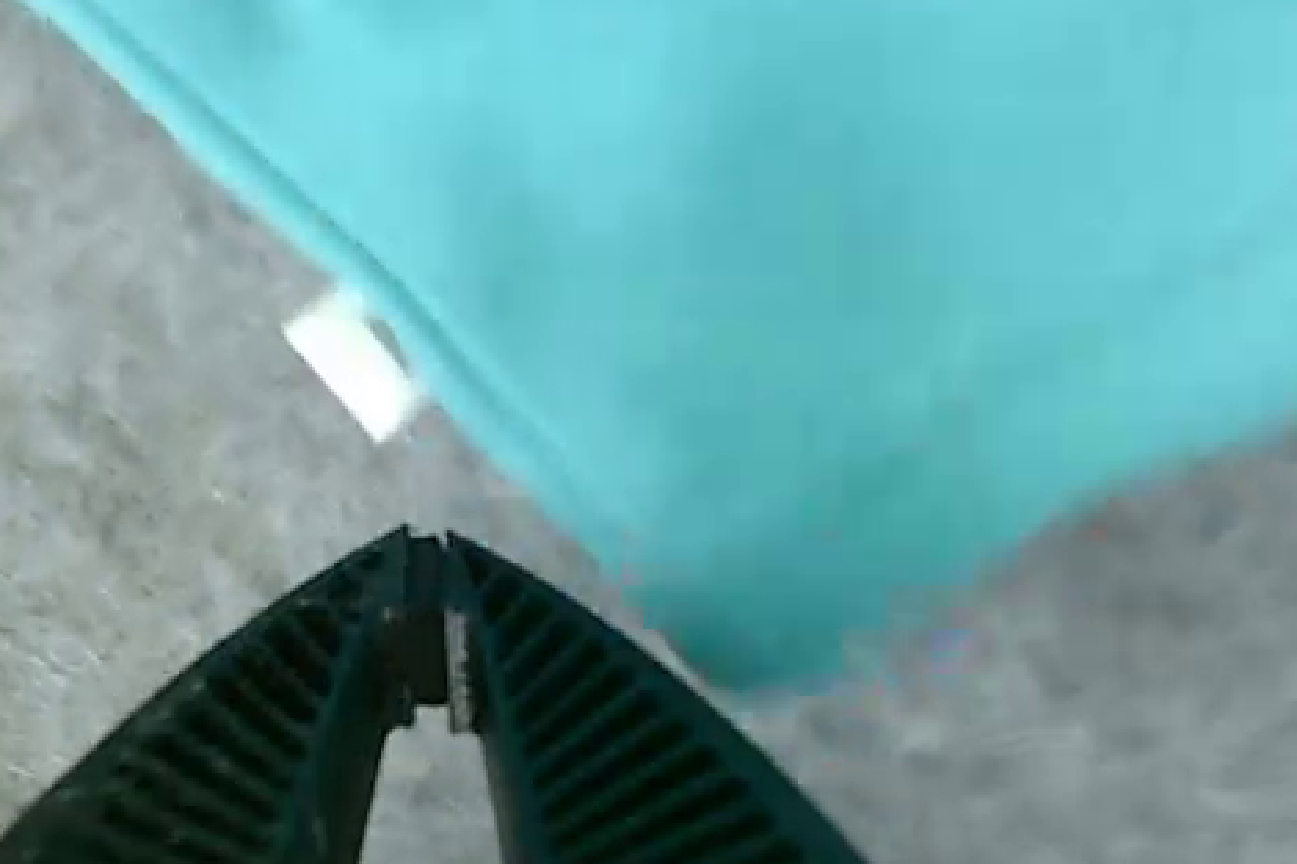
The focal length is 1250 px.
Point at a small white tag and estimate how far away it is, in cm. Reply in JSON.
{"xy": [349, 368], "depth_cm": 15.2}
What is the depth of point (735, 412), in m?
0.140
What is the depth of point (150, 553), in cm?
18.5
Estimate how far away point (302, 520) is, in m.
0.172
